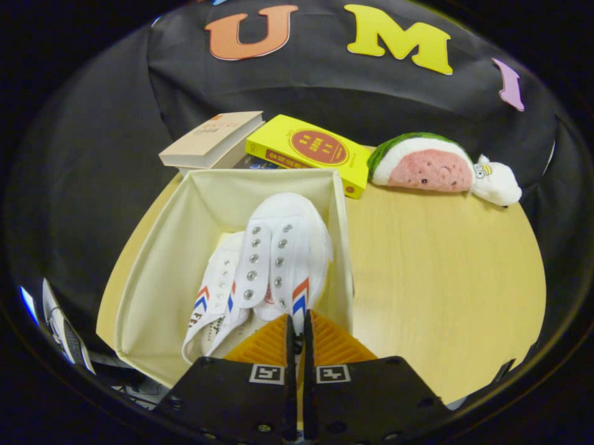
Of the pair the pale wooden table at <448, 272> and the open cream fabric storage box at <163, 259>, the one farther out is the pale wooden table.
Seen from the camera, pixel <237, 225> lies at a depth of thirty-one centimetres.
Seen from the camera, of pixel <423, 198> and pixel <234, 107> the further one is pixel <234, 107>.
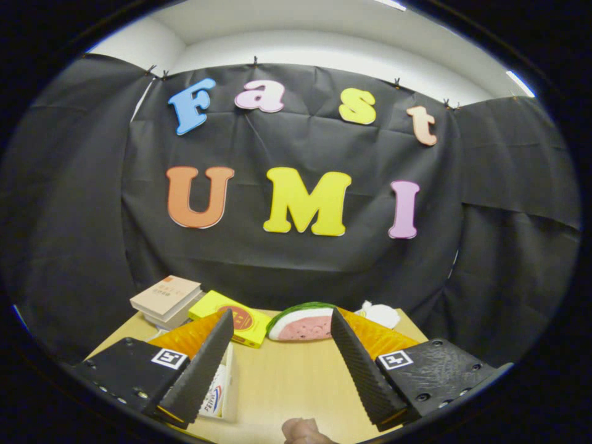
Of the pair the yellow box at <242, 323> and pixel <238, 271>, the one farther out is pixel <238, 271>.
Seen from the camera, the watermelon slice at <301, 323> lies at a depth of fifty-five centimetres.
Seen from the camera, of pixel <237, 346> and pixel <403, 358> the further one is pixel <237, 346>.
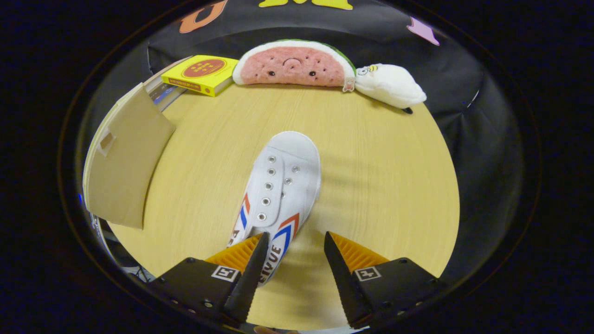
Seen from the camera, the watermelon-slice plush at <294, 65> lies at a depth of twenty-four centimetres.
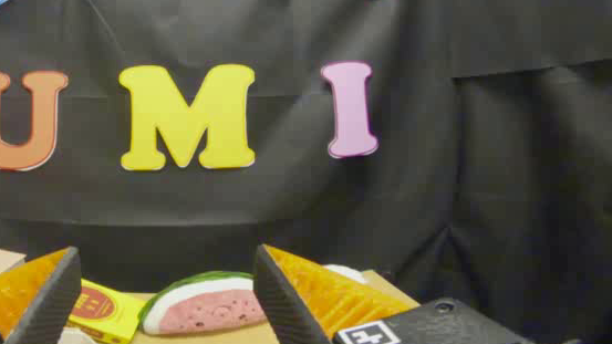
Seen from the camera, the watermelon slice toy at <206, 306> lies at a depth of sixty-four centimetres.
